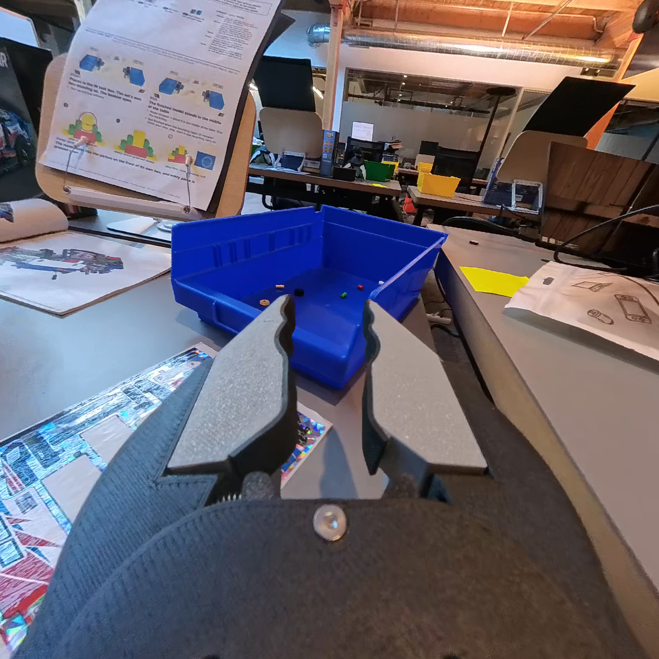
camera to point (275, 132) longer than camera to the yellow paper near (494, 281)? Answer yes or no. Answer: yes
Depth to the blue bin near (248, 255), please. Round it. Answer: ~0.35 m
Tell me the distance between the camera and point (398, 325). Round it. Answer: ~0.11 m
How much distance separates the camera from the white packet near (591, 310)? Round it. Answer: ~0.22 m
Find the distance between the shiny sticker sheet near (103, 422) and the camera. Round it. Answer: ~0.20 m
Is point (34, 285) farther from the camera than point (651, 121), or is it the other way around? Answer: point (651, 121)
Work out how far the printed sheet near (157, 85) is from the camera's viewpoint. Round it. Answer: ~0.45 m
